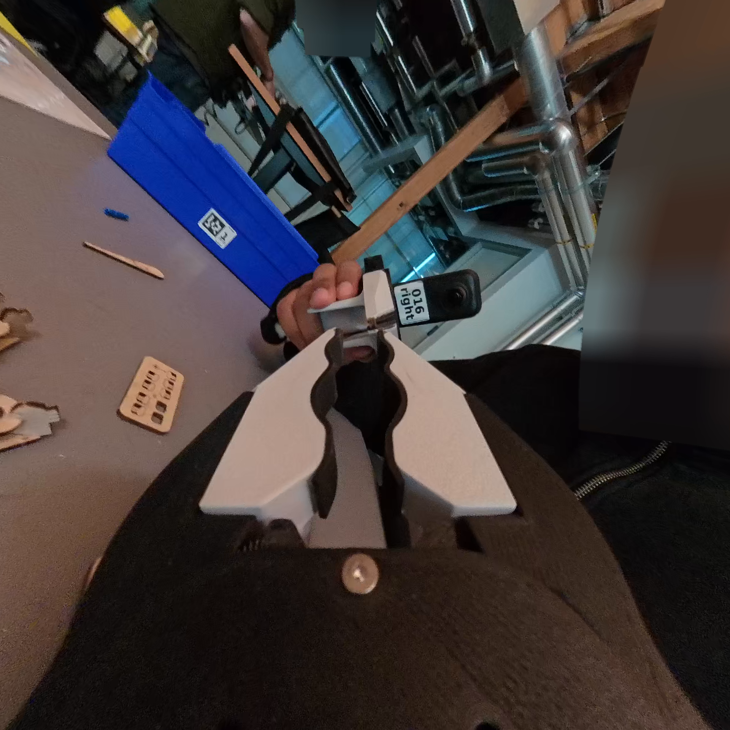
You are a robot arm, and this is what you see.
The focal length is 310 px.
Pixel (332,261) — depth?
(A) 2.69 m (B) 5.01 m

A

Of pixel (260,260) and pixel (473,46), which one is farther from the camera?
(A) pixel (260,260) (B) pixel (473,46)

B

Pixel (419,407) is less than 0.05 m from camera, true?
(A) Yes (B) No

B

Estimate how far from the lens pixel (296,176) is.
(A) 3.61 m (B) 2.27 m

B

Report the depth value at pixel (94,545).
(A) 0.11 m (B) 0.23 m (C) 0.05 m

A

